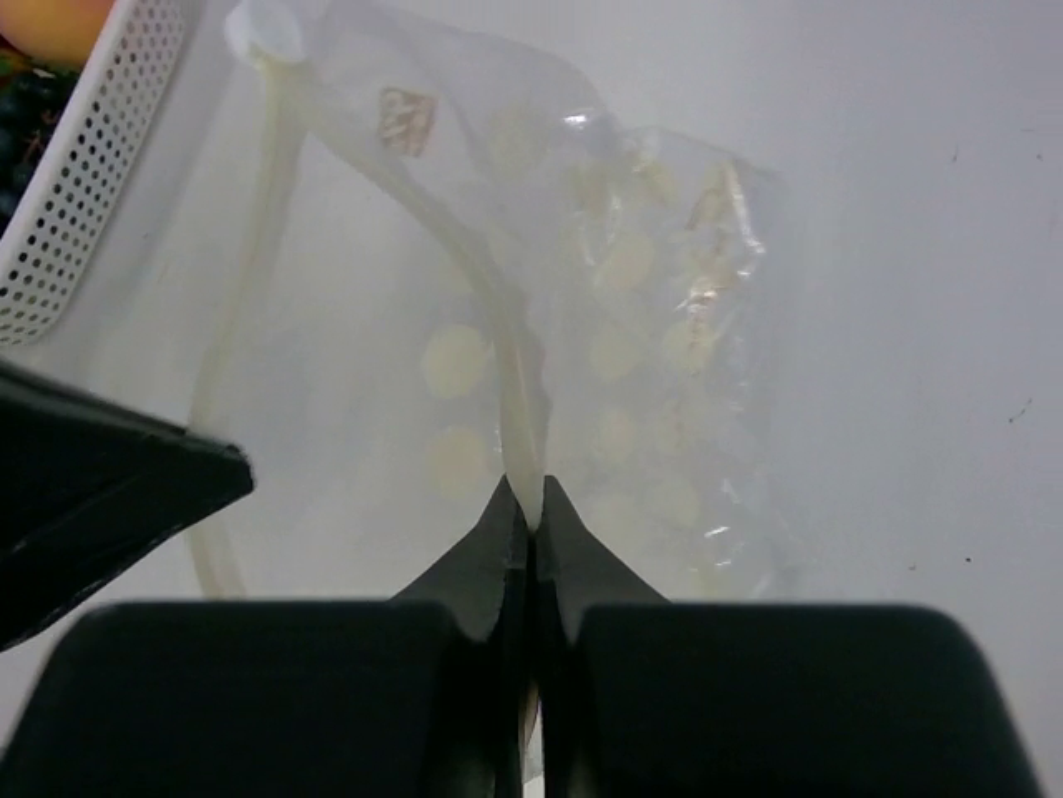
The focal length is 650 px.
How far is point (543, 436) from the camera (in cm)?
43.1
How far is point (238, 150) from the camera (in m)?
0.47
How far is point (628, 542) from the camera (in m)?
0.42
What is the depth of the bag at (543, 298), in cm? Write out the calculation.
True span: about 37.8 cm
Endpoints: (229, 297), (777, 299)
Apparent span = sqrt((777 - 229)^2 + (299 - 297)^2) = 548 px
Depth = focal length * true span / apparent span = 650 * 37.8 / 548 = 44.8 cm
